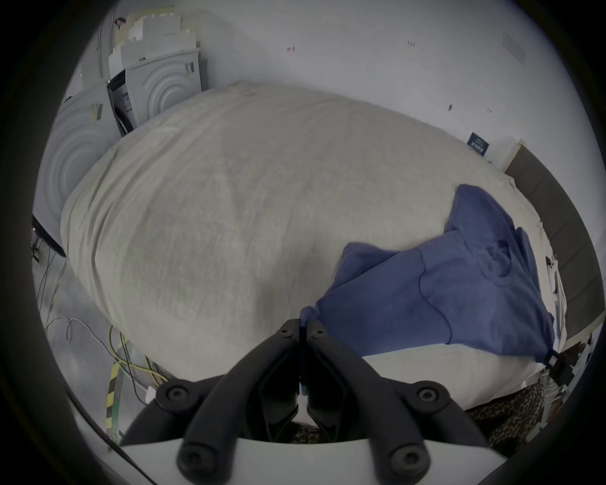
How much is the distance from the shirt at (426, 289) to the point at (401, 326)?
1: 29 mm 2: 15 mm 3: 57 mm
3
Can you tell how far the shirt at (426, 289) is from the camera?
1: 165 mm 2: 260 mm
1
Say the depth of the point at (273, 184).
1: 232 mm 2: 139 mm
1
